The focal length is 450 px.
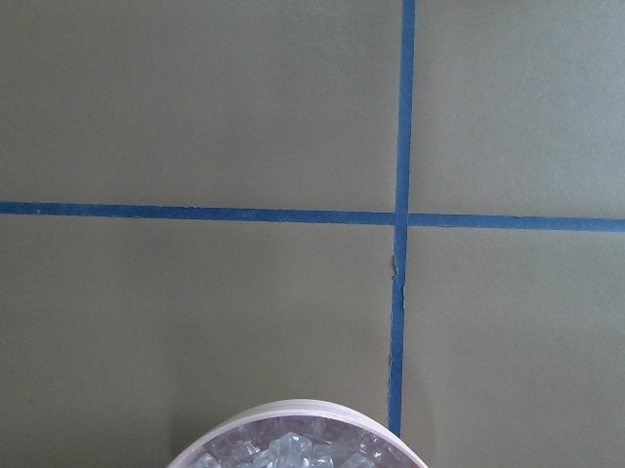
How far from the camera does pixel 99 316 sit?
36.0 centimetres

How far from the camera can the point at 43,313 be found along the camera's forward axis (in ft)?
1.183

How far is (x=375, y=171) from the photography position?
35.6 cm

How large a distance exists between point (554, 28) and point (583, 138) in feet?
0.295

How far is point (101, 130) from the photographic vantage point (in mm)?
360

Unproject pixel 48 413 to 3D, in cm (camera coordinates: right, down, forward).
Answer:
(-21.3, 14.6, 36.0)

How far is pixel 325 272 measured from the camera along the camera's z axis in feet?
1.172

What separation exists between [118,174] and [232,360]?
17.4 centimetres

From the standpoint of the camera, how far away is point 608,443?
0.353m

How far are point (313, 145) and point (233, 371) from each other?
19.1 centimetres

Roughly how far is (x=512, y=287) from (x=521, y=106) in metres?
0.142

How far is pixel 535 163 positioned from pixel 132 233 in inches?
12.73

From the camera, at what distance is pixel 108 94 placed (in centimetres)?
36.0

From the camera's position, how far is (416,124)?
1.167 feet

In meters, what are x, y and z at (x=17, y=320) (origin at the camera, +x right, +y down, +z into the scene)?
(-0.238, 0.071, 0.361)

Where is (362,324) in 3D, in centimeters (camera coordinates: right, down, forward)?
(3.9, 7.3, 35.7)

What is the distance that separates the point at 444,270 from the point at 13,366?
35.3 centimetres

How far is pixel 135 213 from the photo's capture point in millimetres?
360
